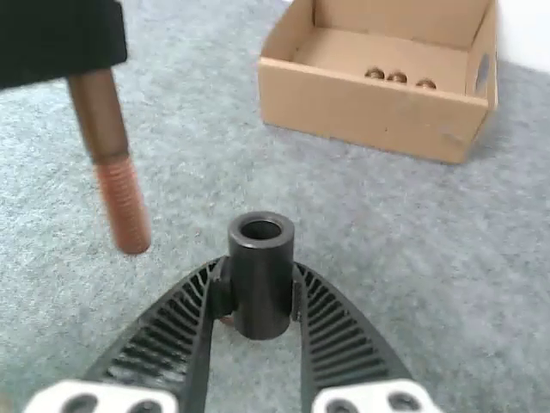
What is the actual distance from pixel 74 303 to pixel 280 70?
23.7cm

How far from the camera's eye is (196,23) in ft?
1.595

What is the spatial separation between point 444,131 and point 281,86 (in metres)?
0.141

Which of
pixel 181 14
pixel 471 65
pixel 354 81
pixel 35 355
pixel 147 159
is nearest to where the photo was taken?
pixel 35 355

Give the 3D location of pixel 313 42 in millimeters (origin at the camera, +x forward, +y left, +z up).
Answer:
(456, -35, 193)

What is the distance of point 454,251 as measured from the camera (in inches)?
11.55

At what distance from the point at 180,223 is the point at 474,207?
0.784 ft

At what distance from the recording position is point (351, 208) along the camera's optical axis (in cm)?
31.8

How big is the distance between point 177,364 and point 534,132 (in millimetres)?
399

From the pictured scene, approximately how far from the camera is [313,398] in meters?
0.079

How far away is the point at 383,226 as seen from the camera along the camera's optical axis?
0.307 m

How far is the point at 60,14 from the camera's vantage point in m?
0.080

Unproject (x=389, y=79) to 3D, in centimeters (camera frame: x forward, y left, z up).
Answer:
(39.1, -10.7, 12.8)

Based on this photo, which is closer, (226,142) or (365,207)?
(365,207)

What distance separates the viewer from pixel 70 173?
344mm

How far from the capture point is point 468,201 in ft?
1.052

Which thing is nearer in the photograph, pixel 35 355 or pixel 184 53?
pixel 35 355

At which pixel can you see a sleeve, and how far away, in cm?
(259,258), 11.0 cm
